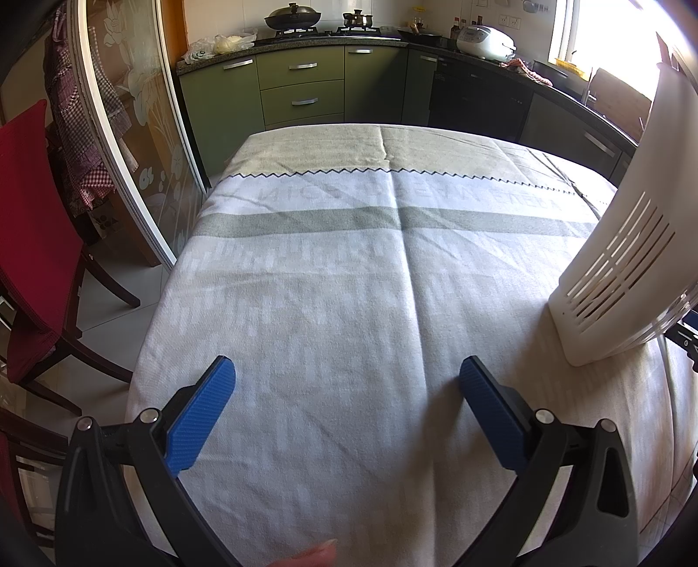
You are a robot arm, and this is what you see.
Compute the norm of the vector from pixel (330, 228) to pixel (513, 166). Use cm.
23.2
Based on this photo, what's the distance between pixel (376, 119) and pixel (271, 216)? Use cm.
165.3
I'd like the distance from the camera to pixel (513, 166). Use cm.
23.7
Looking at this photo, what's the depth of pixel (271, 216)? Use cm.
17.4
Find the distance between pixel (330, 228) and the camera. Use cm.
16.6
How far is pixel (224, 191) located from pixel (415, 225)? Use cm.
15.0
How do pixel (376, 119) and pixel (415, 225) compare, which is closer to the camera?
pixel (415, 225)
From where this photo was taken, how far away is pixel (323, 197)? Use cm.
18.5
